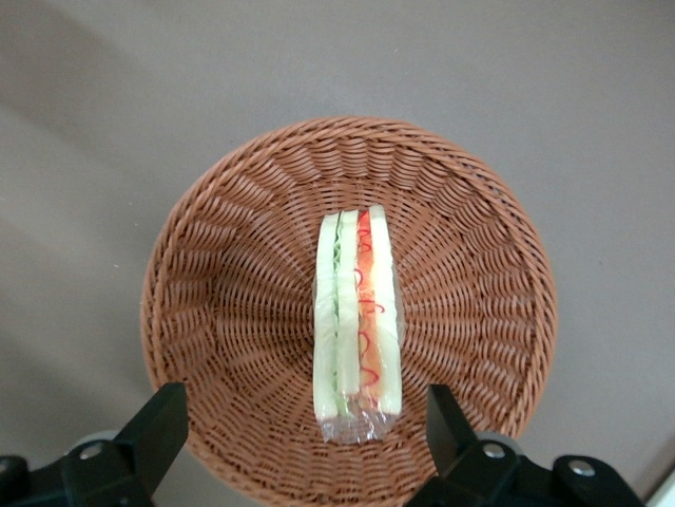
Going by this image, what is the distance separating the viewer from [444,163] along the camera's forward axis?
0.273 metres

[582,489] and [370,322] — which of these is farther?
[370,322]

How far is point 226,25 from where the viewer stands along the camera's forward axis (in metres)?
0.318

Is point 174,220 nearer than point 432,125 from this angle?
Yes

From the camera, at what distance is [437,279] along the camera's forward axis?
0.320 meters

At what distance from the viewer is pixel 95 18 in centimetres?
31.6

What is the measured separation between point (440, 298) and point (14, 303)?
0.350m

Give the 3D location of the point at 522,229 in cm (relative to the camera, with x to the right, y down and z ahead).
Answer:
(12.4, -2.0, 27.8)

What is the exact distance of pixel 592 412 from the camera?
355mm

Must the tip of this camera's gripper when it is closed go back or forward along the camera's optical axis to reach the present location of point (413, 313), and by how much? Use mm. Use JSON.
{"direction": "forward", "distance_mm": 155}

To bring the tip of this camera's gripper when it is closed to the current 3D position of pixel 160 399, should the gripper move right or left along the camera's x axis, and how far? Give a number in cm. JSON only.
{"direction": "left", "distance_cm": 4.6}

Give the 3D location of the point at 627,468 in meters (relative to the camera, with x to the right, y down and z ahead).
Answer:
(0.253, 0.185, 0.360)

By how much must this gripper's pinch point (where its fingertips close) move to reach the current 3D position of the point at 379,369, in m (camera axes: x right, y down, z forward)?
(0.033, 0.008, 0.059)

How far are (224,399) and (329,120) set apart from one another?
226 mm

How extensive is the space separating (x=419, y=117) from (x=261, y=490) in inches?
12.21

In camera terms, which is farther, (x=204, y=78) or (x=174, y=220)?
(x=204, y=78)

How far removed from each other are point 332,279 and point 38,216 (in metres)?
0.256

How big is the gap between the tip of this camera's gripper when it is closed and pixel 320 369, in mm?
63

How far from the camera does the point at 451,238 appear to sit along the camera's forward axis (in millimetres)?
321

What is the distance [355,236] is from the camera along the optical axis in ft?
0.902

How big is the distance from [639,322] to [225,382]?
1.156 ft

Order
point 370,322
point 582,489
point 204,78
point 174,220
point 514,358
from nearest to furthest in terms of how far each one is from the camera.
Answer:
point 582,489 → point 370,322 → point 174,220 → point 514,358 → point 204,78

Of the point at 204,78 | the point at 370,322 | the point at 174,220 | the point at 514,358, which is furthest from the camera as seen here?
the point at 204,78

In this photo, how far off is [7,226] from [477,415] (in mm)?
404

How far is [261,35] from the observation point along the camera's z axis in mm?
319

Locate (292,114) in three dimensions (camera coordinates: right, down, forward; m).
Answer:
(-0.038, -0.115, 0.325)

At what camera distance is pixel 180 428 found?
0.143m
